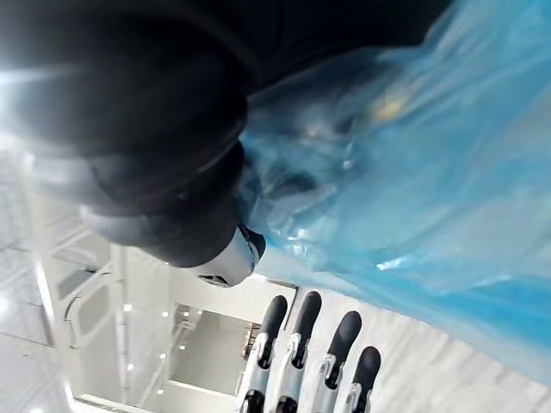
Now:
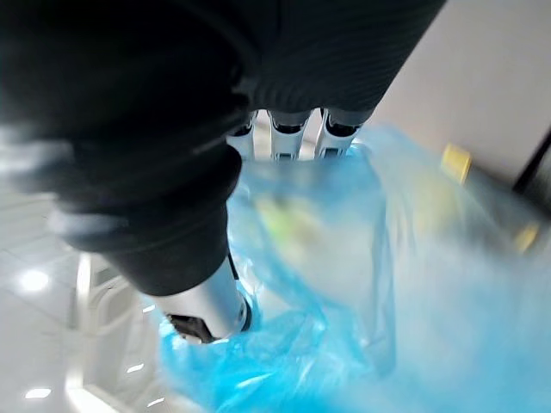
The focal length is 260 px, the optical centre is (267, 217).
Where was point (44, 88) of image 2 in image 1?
on the gripper
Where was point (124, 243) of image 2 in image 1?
on the gripper
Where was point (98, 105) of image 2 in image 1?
on the gripper
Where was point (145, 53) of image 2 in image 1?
on the gripper
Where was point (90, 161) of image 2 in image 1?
on the gripper
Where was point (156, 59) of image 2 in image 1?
on the gripper
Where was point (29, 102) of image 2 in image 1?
on the gripper
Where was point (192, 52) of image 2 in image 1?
on the gripper
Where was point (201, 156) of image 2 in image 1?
on the gripper
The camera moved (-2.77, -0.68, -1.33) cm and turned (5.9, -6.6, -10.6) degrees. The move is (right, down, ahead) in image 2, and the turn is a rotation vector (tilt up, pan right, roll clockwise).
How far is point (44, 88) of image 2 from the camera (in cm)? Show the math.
In image 1: it moves with the camera, so can't triangulate
Depth: about 4.4 cm
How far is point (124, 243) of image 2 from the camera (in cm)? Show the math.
In image 1: it moves with the camera, so can't triangulate
Depth: about 6.9 cm
